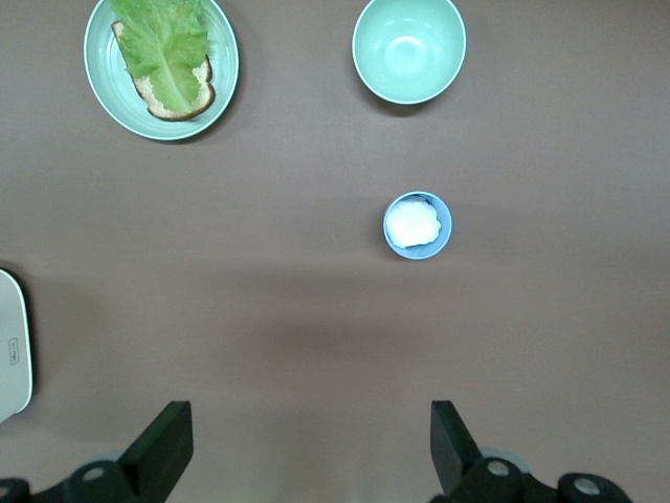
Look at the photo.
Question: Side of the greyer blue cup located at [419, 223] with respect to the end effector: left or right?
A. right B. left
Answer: A

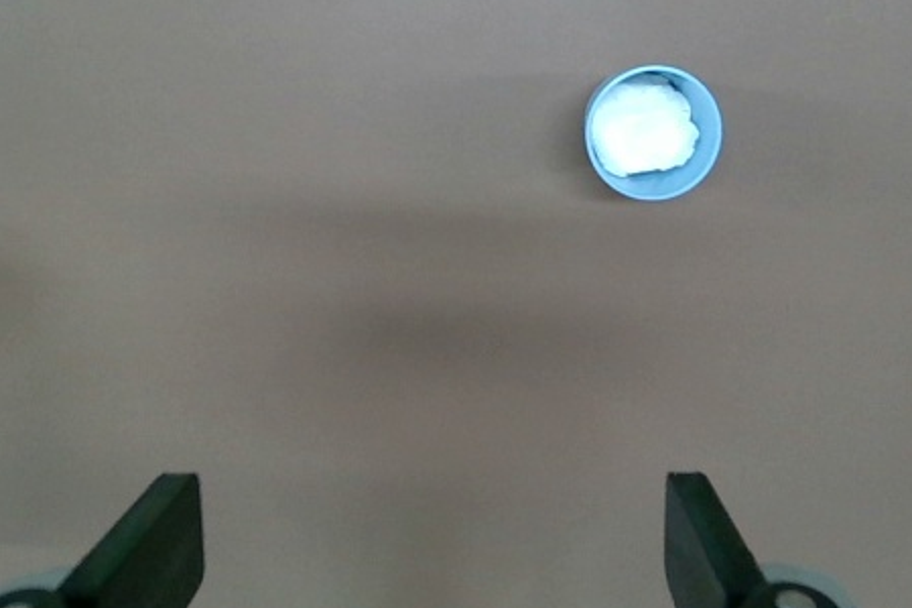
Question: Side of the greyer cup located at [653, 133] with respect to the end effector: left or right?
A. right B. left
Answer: A

